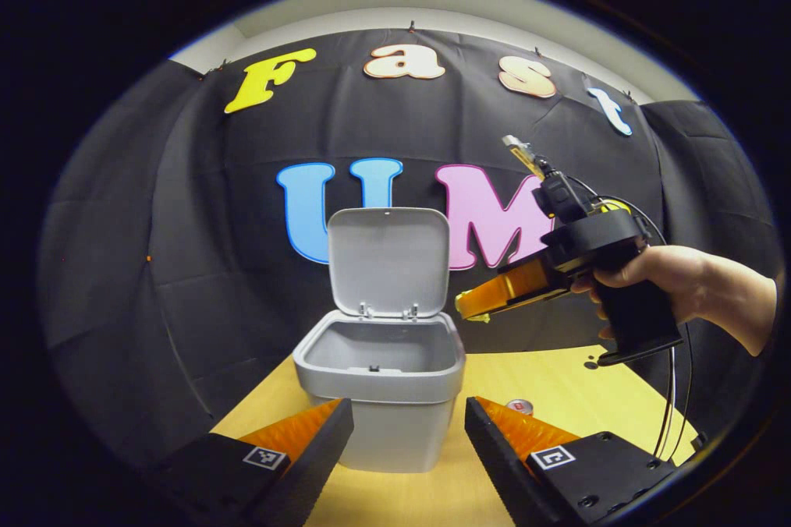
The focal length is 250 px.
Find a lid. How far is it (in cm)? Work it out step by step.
Location: (390, 250)
Edges: (329, 262), (448, 262)
Span in pixels = 448 - 329 = 119 px
Physical span ~ 19.7 cm
Depth = focal length * physical span / span in pixels = 250 * 19.7 / 119 = 41.4 cm
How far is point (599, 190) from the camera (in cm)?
53.3
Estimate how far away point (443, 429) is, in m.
0.290
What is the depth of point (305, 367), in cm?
24.4
